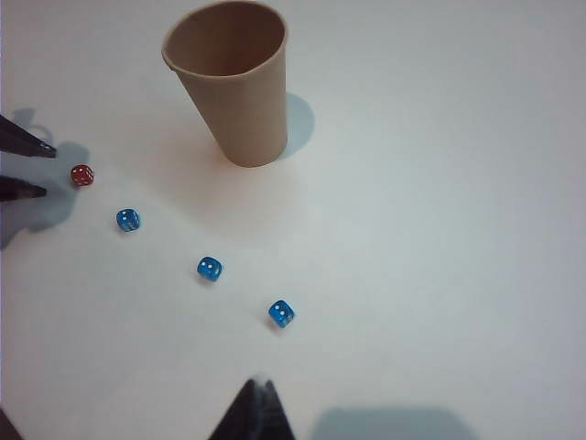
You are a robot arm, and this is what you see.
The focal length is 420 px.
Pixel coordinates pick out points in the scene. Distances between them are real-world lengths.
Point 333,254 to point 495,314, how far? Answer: 10.1 cm
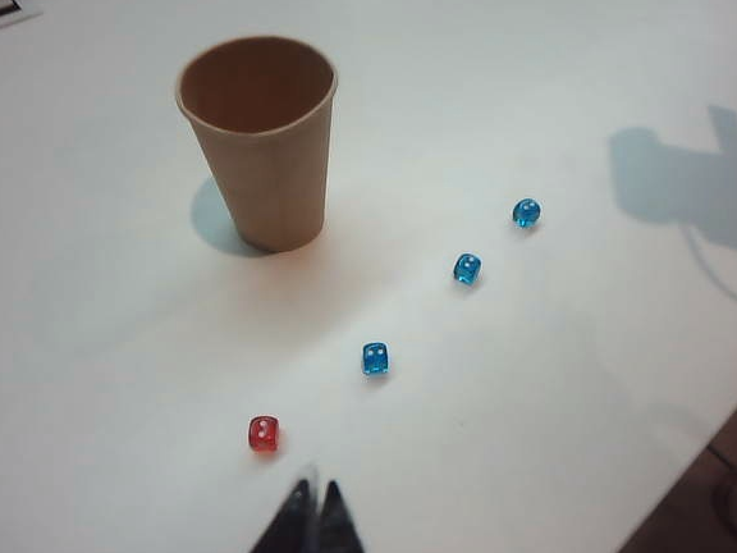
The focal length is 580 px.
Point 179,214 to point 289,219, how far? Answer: 8.0 cm
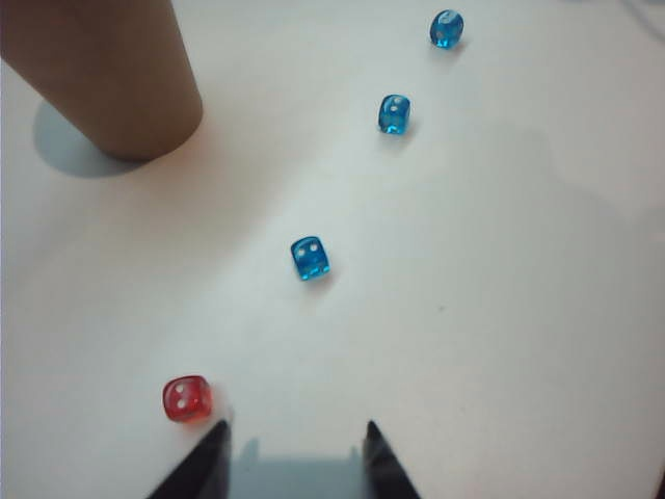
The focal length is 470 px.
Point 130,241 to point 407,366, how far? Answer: 11.8 cm
